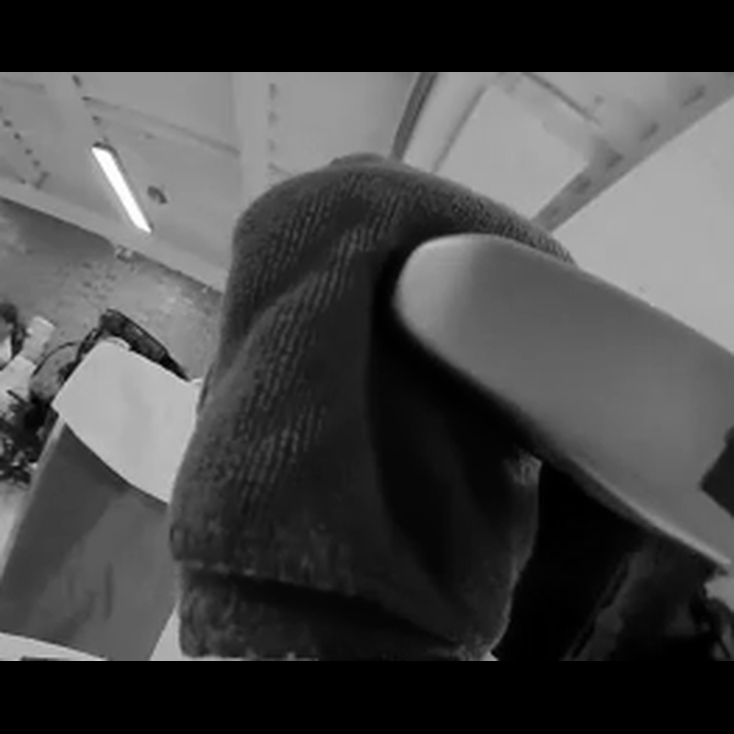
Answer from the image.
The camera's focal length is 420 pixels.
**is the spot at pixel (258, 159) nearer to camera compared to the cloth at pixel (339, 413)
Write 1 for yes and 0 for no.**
0

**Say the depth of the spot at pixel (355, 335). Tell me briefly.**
Around 0.09 m.

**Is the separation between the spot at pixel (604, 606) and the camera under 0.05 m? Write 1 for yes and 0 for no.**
0

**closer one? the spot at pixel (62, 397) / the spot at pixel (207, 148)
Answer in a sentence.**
The spot at pixel (62, 397) is closer.

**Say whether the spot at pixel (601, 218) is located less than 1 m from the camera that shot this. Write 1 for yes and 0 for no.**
0

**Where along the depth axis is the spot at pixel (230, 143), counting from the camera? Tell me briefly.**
Around 3.09 m.

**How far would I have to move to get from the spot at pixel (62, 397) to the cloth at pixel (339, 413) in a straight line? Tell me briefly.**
Around 0.87 m.

